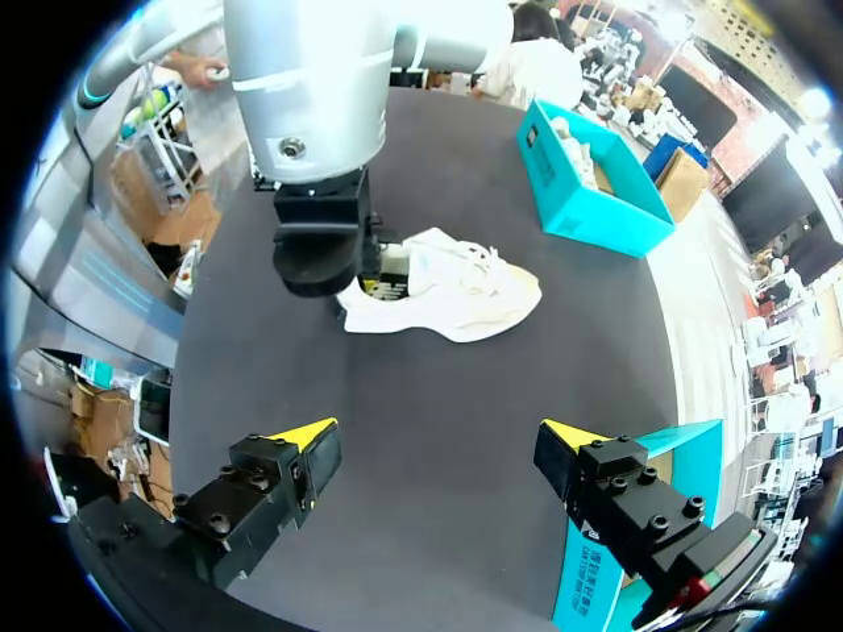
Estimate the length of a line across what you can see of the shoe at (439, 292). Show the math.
True size ~ 12.4 cm
Edges: (436, 330), (444, 233)
Size in the image = sqrt((444 - 436)**2 + (330 - 233)**2) = 97 px
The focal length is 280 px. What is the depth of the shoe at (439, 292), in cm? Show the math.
Distance from the camera = focal length * true size / size in the image = 280 * 12.4 / 97 = 35.8 cm
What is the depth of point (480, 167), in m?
0.536
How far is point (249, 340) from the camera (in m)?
0.338
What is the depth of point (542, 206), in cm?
50.6
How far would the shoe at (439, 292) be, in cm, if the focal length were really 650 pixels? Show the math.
Distance from the camera = focal length * true size / size in the image = 650 * 12.4 / 97 = 83.1 cm
